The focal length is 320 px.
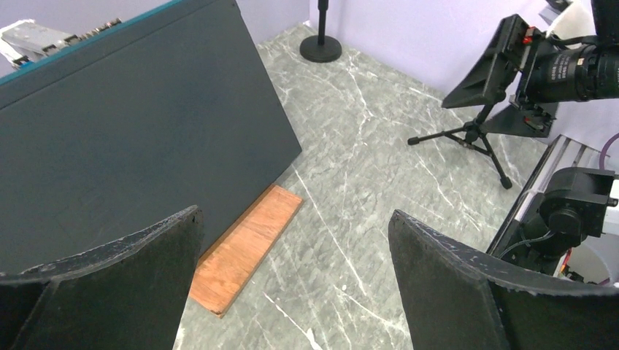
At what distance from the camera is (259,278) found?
46.5cm

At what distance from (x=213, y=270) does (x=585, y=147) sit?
0.75m

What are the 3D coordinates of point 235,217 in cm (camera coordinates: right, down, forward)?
(-11.3, 6.3, 48.7)

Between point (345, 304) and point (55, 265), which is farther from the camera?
point (345, 304)

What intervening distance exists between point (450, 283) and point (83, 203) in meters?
0.37

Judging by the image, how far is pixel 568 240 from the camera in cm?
43.2

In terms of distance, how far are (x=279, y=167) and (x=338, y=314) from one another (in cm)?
24.9

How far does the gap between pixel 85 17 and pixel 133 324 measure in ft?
2.06

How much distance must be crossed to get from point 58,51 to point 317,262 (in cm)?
40.7

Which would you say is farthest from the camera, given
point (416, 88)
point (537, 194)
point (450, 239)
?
point (416, 88)

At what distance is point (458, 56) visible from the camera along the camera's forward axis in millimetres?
700

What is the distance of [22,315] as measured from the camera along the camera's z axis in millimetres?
53

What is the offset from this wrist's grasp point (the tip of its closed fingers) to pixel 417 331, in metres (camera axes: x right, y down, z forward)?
(0.045, 0.038, -0.038)

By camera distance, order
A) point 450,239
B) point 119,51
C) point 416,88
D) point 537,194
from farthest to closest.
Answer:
point 416,88 > point 537,194 > point 119,51 > point 450,239

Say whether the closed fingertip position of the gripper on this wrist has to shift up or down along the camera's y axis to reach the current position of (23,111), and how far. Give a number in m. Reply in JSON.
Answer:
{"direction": "up", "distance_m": 0.078}

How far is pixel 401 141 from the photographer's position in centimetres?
63.7

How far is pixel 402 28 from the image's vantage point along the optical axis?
75.2 centimetres

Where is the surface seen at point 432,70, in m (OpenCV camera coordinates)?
(0.302, -0.261, 0.765)

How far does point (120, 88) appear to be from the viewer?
342 mm

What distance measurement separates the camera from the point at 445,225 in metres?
0.53

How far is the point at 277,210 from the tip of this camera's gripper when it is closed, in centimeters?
37.5

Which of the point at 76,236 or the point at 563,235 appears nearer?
the point at 76,236

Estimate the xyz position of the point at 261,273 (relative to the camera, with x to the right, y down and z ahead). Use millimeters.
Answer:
(-70, 144, 469)

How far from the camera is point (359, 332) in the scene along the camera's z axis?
0.42m

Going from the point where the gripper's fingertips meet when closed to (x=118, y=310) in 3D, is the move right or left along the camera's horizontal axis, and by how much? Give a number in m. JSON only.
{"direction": "left", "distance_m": 0.043}

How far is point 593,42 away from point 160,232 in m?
0.43

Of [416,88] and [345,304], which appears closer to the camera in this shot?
[345,304]
